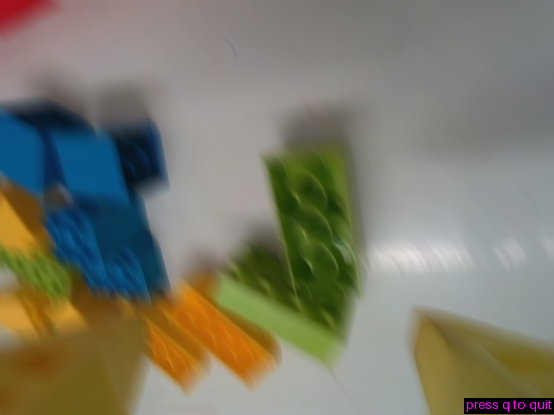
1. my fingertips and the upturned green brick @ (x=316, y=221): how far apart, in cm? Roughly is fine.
6 cm
